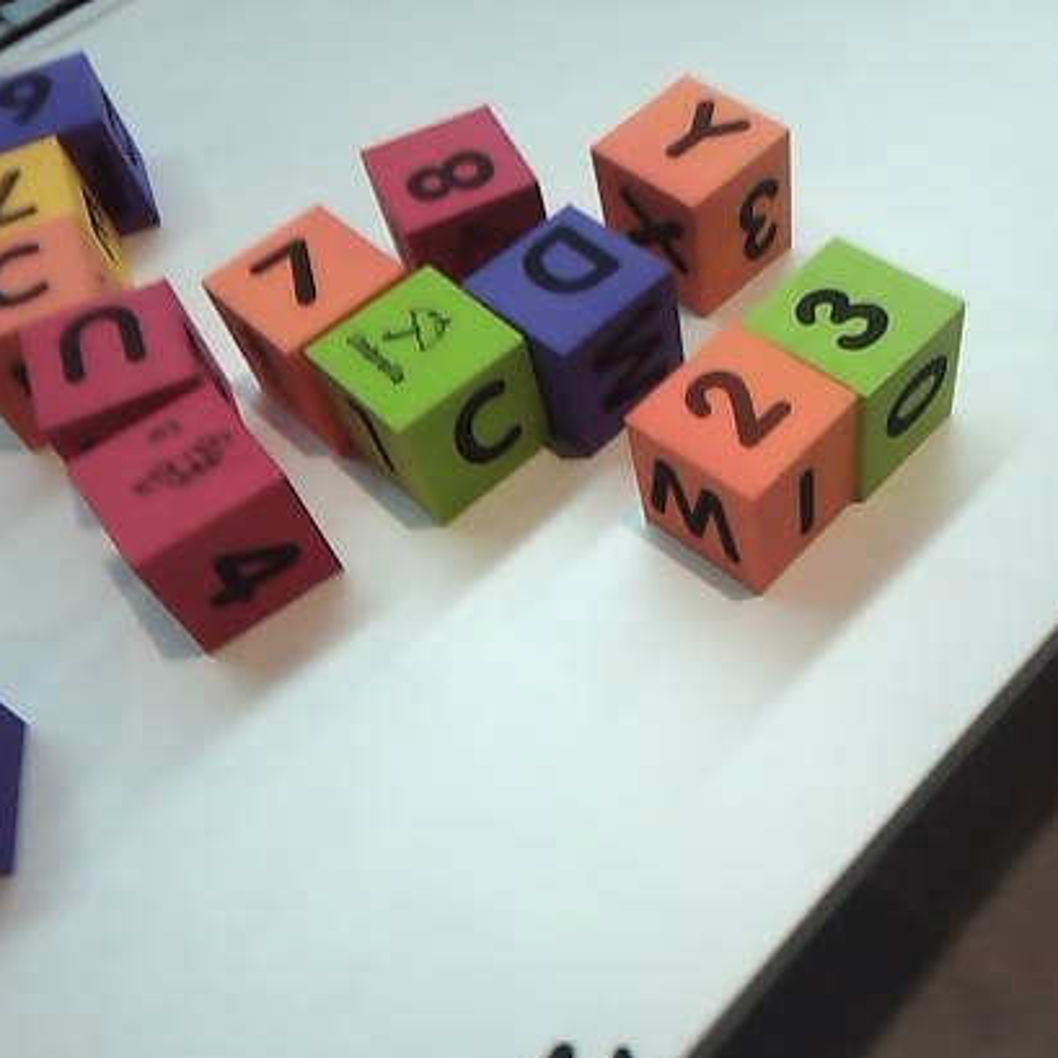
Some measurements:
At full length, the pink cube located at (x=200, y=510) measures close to 6.9 cm.
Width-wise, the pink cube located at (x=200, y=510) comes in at 4.9 cm.
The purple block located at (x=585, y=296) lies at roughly 37.7 cm from the camera.
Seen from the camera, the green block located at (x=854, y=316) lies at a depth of 36.3 cm.
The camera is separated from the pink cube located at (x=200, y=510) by 34.5 cm.
